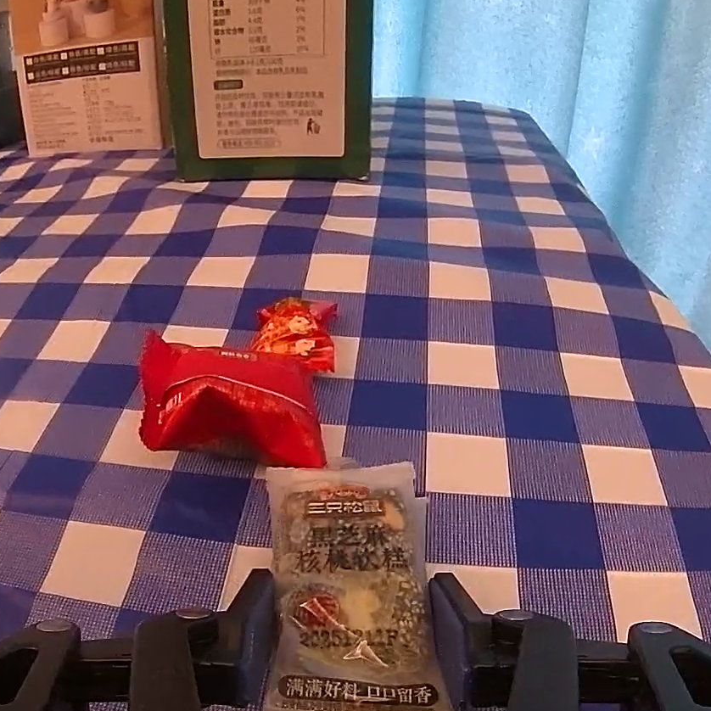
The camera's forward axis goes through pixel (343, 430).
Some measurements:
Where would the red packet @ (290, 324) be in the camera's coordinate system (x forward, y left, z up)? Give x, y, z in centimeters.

(23.9, 2.3, 4.2)

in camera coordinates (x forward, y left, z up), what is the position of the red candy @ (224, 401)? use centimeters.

(18.8, 3.8, 1.0)

